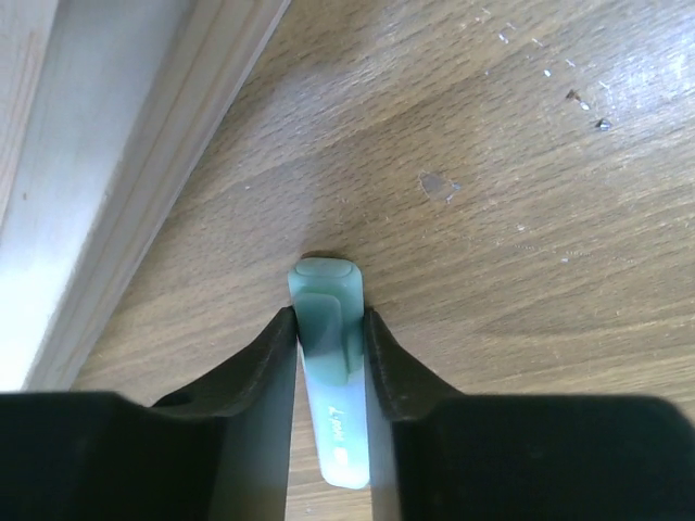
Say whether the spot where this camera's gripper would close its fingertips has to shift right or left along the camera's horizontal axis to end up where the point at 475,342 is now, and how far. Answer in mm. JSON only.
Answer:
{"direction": "right", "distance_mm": 51}

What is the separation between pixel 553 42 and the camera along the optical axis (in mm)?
97

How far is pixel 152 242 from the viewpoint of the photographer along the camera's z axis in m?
0.150

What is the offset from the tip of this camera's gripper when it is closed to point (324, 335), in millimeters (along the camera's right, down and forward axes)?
(-2, 4, -11)

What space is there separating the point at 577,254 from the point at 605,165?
0.028 m

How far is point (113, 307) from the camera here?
6.57 inches

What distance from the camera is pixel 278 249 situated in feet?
0.467

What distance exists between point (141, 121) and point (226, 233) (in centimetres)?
7.1

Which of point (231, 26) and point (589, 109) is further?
point (589, 109)

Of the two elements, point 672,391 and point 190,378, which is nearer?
point 672,391

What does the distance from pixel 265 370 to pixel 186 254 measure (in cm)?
7.7

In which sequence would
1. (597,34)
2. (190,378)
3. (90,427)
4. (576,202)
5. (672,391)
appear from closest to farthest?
(90,427) < (597,34) < (576,202) < (672,391) < (190,378)

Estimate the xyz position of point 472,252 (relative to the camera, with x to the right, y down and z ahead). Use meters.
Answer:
(0.038, -0.004, 0.131)

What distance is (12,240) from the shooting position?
0.089m

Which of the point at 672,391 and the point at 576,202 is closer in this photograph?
the point at 576,202

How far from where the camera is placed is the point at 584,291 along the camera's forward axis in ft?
0.433

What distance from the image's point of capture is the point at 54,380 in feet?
0.503

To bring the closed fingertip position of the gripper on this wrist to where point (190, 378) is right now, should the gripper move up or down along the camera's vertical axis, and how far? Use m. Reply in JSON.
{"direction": "down", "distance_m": 0.032}

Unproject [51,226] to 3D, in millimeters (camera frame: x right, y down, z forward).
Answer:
(-61, -8, 85)

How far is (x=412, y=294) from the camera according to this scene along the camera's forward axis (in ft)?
0.471

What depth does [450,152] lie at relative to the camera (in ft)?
0.379

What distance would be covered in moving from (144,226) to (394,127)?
76 mm

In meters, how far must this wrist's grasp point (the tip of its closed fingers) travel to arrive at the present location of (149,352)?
0.090

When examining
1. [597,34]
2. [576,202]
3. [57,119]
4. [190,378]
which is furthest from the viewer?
[190,378]

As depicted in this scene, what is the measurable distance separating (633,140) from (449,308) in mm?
71

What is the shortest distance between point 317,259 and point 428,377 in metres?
0.062

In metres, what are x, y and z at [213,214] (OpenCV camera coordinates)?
(-0.045, -0.017, 0.139)
